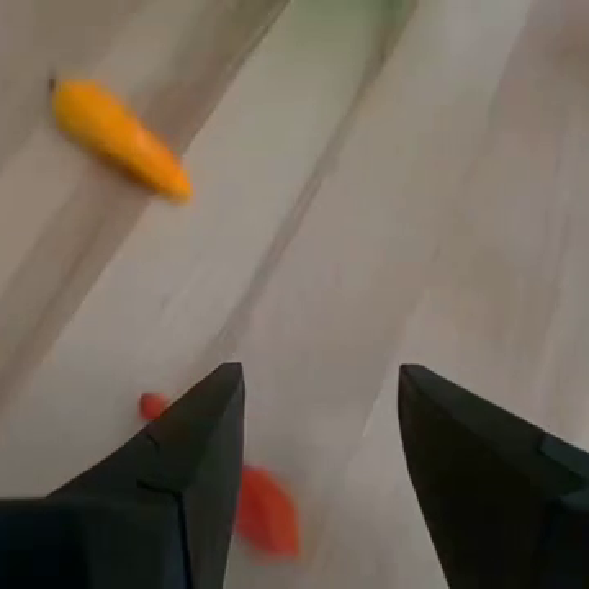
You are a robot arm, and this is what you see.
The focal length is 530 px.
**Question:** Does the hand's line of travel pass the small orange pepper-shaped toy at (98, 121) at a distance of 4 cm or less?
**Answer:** No

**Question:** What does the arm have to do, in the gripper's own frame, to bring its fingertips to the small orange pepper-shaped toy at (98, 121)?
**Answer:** Left: 6.6 cm / up: 4.9 cm / forward: 8.1 cm

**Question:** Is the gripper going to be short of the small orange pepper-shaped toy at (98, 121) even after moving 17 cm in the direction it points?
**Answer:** No

